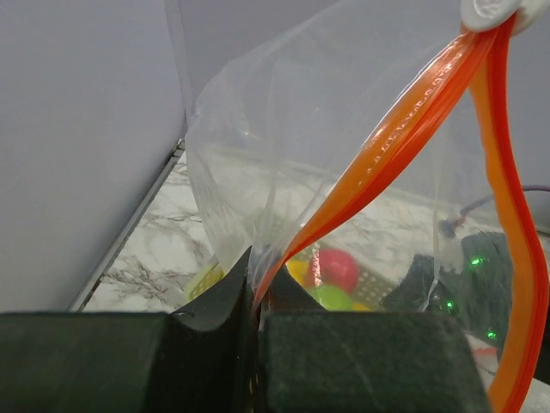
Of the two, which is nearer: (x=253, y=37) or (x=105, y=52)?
(x=105, y=52)

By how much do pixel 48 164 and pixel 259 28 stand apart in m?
0.42

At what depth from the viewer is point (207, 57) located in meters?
0.68

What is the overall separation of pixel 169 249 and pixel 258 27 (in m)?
0.44

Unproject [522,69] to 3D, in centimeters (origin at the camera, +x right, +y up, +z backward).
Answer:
(41.8, 24.2, -56.9)

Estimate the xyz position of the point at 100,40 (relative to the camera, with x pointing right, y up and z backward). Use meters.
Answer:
(-0.246, 0.236, -0.459)

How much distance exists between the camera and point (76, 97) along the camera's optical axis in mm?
444

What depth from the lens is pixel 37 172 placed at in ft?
1.35

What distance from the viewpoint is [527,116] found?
62.3 cm

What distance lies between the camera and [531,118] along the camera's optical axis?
2.047 feet

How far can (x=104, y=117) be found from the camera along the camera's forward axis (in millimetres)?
511

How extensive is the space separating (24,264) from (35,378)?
0.50 m

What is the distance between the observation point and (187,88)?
29.01 inches

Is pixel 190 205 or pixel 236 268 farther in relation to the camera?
pixel 190 205

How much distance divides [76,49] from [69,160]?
0.472 feet

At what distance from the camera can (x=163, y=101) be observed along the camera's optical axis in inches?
26.83

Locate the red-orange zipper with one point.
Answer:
(404, 142)
